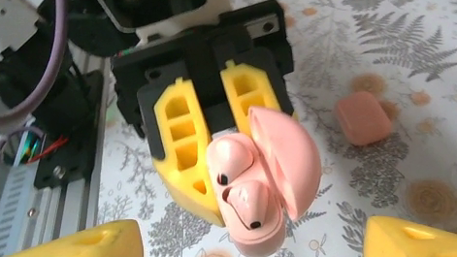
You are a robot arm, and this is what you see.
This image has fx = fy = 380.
how long the lid at (289, 150) is? No need to be exact. Tell me briefly. Around 4 cm, longest side.
Find the depth of the salmon rounded-rectangle block at (363, 118). No need to be exact. Tell me briefly. Roughly 37 cm.
please estimate depth for the lid at (289, 150)
No need to be exact. Tell me briefly. That's 13 cm.
Confirm or deny: the salmon rounded-rectangle block at (363, 118) is wider than 2.4 cm. Answer yes or no. Yes
width of the lid at (289, 150)? No need to be exact. Tell me briefly. Somewhere near 2 cm.
